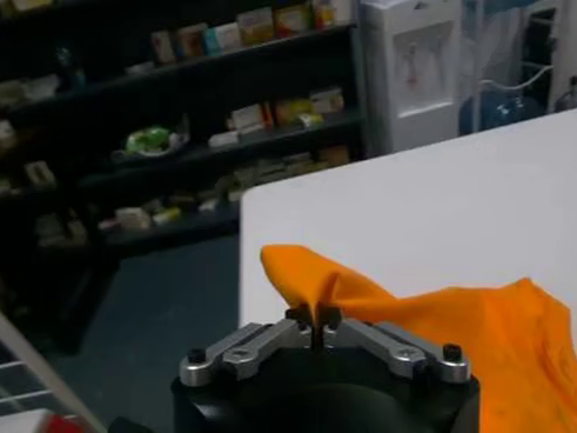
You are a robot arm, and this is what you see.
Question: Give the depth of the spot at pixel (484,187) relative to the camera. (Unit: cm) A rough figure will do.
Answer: 51 centimeters.

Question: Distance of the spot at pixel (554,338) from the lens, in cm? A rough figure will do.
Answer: 29 centimeters.

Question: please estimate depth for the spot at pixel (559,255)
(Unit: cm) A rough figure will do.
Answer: 39 centimeters.

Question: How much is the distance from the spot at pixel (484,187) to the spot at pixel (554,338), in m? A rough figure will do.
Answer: 0.26 meters.

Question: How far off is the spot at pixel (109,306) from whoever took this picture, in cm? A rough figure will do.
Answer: 176 centimeters.

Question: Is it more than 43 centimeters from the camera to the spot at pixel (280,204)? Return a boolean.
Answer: True

